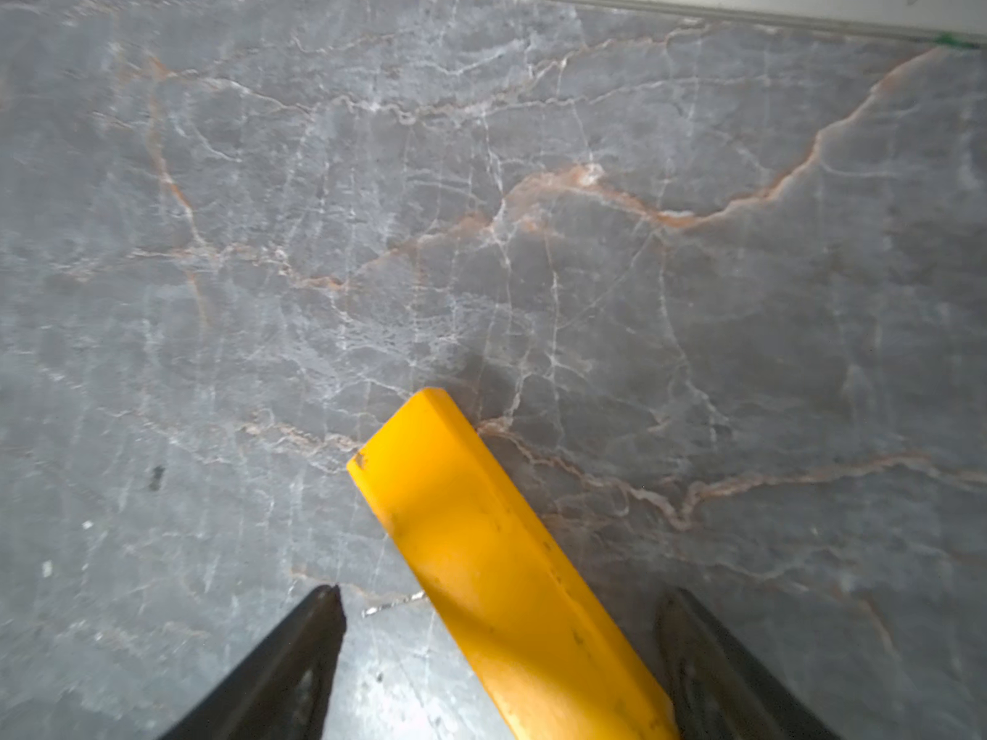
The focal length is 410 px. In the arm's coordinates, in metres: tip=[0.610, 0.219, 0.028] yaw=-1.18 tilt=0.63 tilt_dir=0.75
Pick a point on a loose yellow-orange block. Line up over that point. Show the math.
Loose yellow-orange block: pixel (499, 578)
Going straight down, the gripper lands at: (509, 606)
Gap right in the picture ≈ 0.001 m
Gap up in the picture ≈ 0.009 m
Picture right, in the arm's axes = (cos(yaw), sin(yaw)) = (cos(-1.18), sin(-1.18)) = (0.381, -0.925)
Picture up, in the arm's axes = (-sin(yaw), cos(yaw)) = (0.925, 0.381)
Move = gap right * picture right + gap up * picture up = 0.001 * (0.381, -0.925) + 0.009 * (0.925, 0.381) = (0.009, 0.003) m
Goal = tip + move = (0.610, 0.219) + (0.009, 0.003) = (0.619, 0.222) m
Length of the move = sqrt(0.009^2 + 0.003^2) = 0.009 m
Lined up before moving (within 0.02 m)? 0.009 < 0.02, so yes
